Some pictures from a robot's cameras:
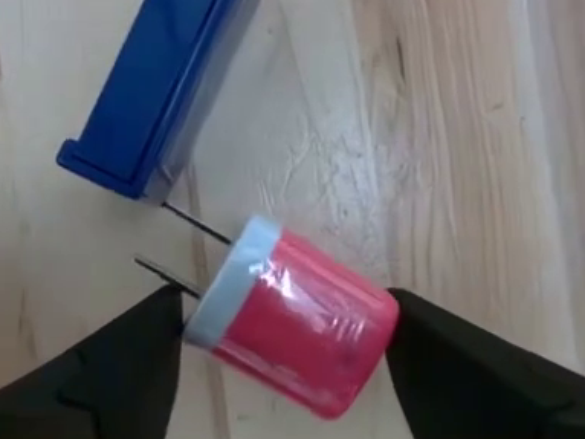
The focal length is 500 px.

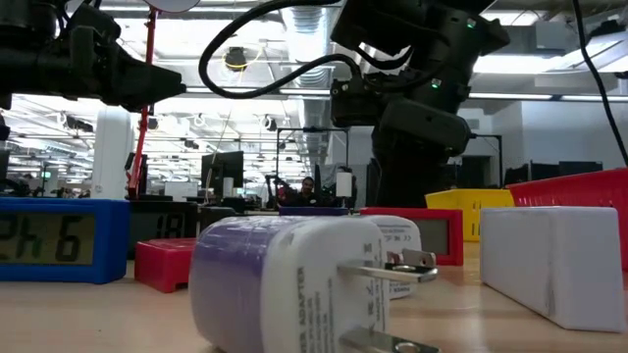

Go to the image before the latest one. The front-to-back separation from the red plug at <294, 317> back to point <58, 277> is 0.03 meters.
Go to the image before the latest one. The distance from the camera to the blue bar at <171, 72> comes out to 0.08 meters.
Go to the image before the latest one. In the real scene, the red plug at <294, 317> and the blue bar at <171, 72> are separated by 0.05 meters, point to point.
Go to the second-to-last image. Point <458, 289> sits 0.13 meters from the camera.
